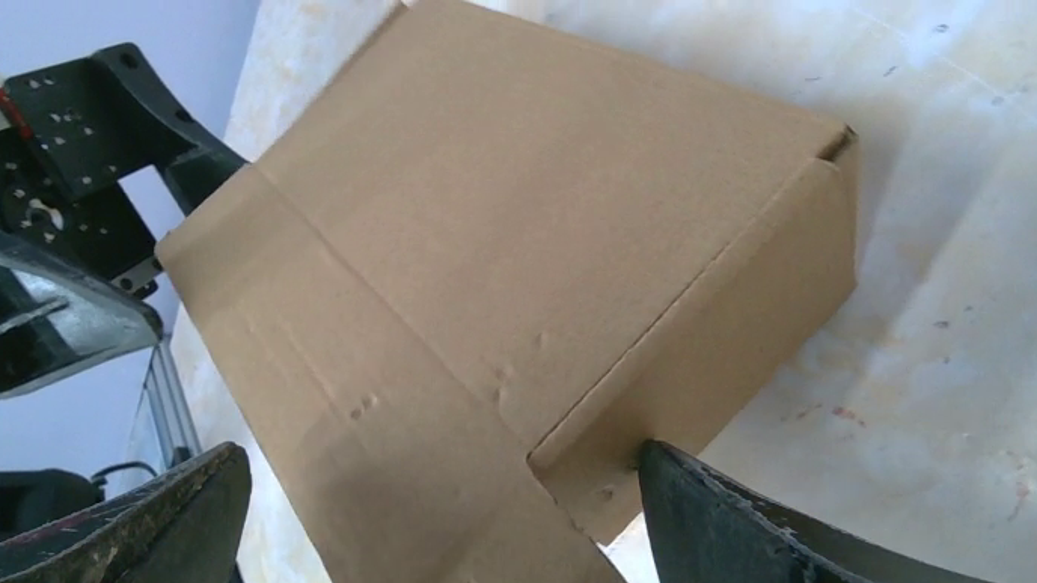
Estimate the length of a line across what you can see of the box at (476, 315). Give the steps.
Real size ~ 14.2 cm
Endpoints: (328, 569), (630, 55)
Size in the image = sqrt((630 - 328)**2 + (569 - 55)**2) = 596 px
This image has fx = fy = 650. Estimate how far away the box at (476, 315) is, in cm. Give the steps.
Depth = focal length * real size / size in the image = 650 * 14.2 / 596 = 15.5 cm
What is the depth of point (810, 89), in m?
0.18
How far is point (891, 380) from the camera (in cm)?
15.3
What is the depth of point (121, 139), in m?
0.29
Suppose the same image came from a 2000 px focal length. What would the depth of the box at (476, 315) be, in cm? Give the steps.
Depth = focal length * real size / size in the image = 2000 * 14.2 / 596 = 47.7 cm
